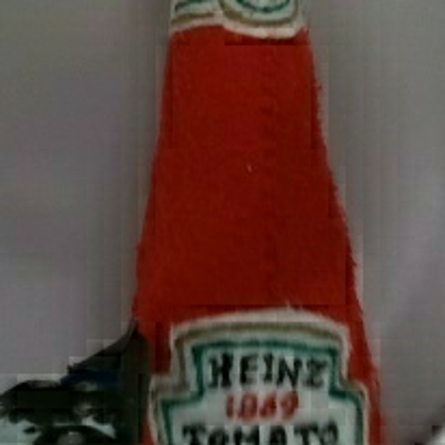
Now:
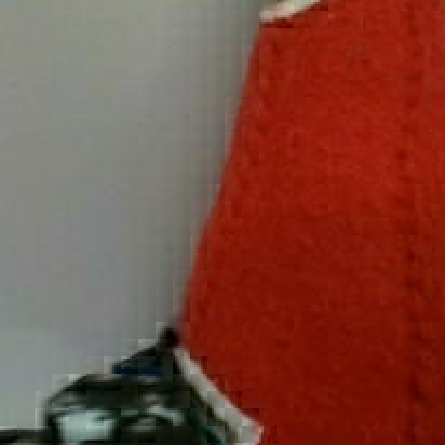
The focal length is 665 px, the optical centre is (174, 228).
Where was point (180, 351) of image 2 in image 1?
on the gripper
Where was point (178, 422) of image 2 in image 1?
on the gripper
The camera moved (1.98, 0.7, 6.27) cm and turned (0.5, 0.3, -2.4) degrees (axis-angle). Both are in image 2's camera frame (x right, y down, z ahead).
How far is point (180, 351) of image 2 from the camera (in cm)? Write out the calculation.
Match in image 1: it moves with the camera, so can't triangulate
Depth ≈ 13.9 cm
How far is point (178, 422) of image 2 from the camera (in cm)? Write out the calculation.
Match in image 1: it moves with the camera, so can't triangulate
Depth ≈ 10.9 cm
